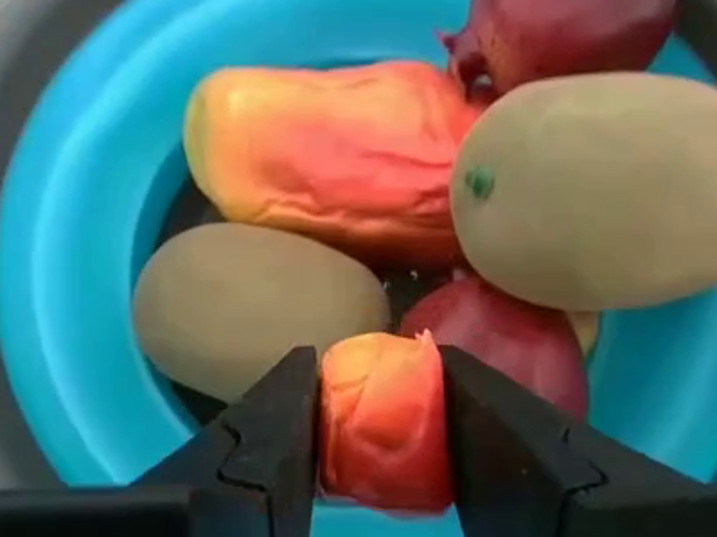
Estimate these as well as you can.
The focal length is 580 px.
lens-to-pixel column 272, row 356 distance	13.6 cm
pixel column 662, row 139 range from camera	10.4 cm
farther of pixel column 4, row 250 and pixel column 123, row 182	Pixel column 123, row 182
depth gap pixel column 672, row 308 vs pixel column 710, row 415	2.2 cm
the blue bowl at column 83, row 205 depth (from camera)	14.5 cm
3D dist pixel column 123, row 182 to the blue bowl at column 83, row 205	1.4 cm
